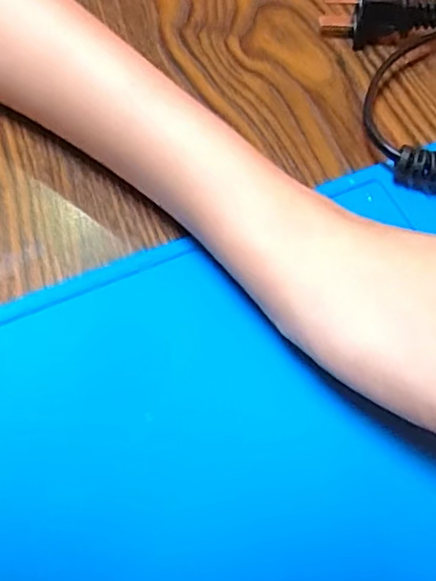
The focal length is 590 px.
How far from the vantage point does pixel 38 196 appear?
22.2 cm

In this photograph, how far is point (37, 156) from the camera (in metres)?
0.23

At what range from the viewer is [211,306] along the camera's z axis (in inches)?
8.16

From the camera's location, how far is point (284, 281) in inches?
6.46

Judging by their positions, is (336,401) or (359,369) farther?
(336,401)

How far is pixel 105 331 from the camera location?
0.21m

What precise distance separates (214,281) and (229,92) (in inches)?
3.58

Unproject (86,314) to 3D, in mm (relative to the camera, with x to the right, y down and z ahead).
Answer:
(-46, 8, 205)

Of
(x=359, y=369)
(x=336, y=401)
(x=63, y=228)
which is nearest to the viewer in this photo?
(x=359, y=369)

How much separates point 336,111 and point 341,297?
4.61 inches

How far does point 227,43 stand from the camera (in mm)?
256

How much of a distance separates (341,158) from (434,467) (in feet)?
0.39

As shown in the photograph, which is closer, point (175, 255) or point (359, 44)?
point (175, 255)

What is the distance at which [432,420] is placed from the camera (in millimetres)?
150

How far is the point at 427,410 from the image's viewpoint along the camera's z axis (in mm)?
149

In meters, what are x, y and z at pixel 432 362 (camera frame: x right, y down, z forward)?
(0.050, 0.016, 0.146)

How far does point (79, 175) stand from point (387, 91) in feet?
0.45

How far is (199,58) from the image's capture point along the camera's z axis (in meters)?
0.25

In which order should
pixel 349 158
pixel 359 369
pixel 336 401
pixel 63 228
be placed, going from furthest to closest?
pixel 349 158
pixel 63 228
pixel 336 401
pixel 359 369

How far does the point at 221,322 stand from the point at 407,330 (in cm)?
7.1

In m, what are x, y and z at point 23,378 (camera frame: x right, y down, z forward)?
(-0.066, 0.029, 0.200)

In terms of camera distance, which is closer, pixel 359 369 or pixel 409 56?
pixel 359 369
